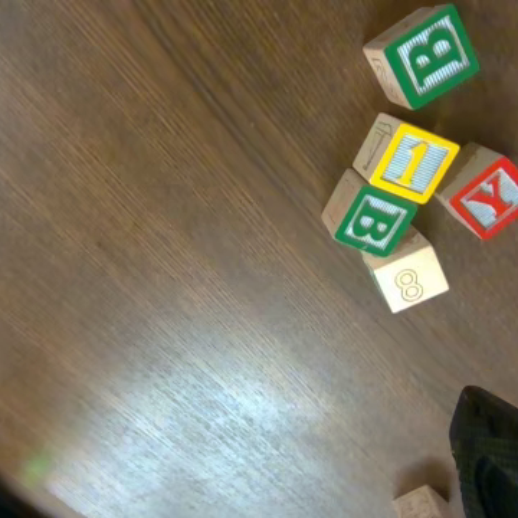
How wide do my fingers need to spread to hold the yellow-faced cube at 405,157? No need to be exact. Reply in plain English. Side to side, the width of the yellow-faced cube at 405,157 is about 4 cm.
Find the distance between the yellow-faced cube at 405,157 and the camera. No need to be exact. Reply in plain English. From the lens, the yellow-faced cube at 405,157 is about 21 cm away.
